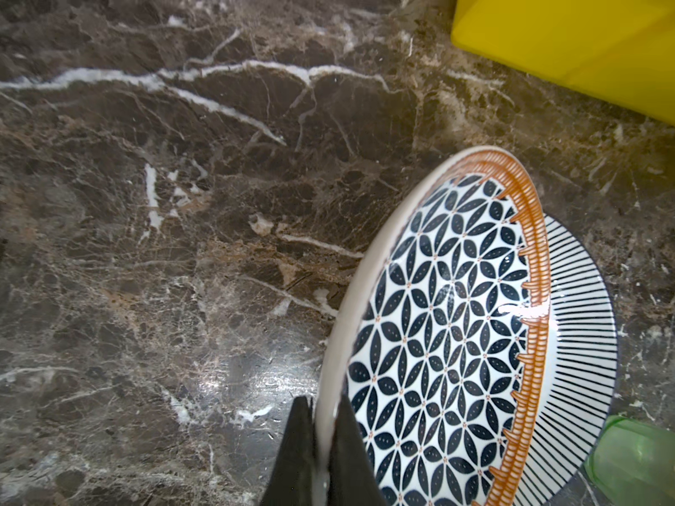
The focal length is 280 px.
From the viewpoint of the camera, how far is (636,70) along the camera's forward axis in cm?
20.7

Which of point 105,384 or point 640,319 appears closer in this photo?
point 105,384

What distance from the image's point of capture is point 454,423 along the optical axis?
0.619 ft

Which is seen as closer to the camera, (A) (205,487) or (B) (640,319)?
(A) (205,487)

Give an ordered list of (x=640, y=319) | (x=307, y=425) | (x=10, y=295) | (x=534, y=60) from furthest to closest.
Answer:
(x=640, y=319) > (x=534, y=60) > (x=10, y=295) > (x=307, y=425)

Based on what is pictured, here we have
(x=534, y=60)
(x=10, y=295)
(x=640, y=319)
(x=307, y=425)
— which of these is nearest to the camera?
(x=307, y=425)

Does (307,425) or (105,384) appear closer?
(307,425)

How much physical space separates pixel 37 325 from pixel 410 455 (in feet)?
0.778

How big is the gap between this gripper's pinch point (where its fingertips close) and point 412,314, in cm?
7.7

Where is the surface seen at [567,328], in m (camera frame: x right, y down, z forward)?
(0.161, 0.050, 0.210)

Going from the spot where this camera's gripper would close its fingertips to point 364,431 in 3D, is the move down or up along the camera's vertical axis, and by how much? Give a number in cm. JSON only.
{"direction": "down", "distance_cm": 2.6}

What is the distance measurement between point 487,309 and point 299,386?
13.8 cm

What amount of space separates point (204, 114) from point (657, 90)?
326 millimetres

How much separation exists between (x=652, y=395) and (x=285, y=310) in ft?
1.083

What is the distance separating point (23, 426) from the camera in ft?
0.549

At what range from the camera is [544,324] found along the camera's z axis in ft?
0.674

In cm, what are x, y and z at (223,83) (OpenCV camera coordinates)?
(-7.7, -10.7, 18.7)

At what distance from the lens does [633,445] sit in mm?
254

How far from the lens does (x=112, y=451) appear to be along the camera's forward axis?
17.8 cm

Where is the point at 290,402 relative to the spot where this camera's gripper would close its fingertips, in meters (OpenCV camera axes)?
(-0.027, 0.048, 0.107)

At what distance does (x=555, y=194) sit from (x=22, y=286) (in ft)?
1.266

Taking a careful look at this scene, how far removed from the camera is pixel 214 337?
189 millimetres

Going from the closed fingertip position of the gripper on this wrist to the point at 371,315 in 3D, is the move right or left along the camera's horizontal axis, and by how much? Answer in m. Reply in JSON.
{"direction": "right", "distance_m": 0.022}

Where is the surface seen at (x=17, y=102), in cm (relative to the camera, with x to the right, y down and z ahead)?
(-19.7, -8.7, 16.2)

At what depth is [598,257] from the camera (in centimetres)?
25.2

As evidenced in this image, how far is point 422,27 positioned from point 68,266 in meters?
0.289

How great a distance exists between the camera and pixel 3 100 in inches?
6.32
